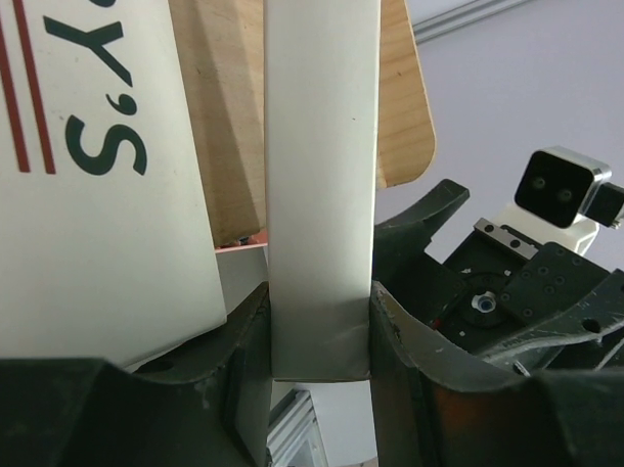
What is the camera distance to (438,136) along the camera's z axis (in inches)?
31.23

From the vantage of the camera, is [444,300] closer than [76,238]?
No

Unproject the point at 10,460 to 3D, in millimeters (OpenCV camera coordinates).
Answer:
(-22, 17, 30)

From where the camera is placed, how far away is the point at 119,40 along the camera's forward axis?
8.0cm

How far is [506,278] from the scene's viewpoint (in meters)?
0.242

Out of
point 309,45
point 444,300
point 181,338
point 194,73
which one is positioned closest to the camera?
point 181,338

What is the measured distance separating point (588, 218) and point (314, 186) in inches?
8.24

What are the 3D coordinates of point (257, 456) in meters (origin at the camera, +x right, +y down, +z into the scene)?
(-0.013, 0.055, 0.098)

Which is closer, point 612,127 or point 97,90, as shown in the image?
point 97,90

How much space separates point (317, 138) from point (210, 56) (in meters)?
0.082

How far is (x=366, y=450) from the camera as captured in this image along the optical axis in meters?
0.969

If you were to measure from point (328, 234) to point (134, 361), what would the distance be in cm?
6.1

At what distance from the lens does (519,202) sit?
0.869 feet

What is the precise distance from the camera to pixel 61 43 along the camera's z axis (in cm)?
6.9

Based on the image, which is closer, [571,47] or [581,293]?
[581,293]

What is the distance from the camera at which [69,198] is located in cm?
6.6

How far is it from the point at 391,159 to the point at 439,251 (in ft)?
1.638

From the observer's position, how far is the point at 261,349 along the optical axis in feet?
0.344

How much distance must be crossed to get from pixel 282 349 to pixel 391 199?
29.73 inches

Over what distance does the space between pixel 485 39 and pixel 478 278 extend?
664 millimetres

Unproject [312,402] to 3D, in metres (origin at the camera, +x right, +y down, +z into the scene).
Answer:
(0.002, 0.429, 1.007)

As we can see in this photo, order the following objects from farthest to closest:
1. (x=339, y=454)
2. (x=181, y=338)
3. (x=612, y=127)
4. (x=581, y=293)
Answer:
(x=339, y=454) > (x=612, y=127) > (x=581, y=293) > (x=181, y=338)

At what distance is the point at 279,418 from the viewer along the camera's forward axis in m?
0.888
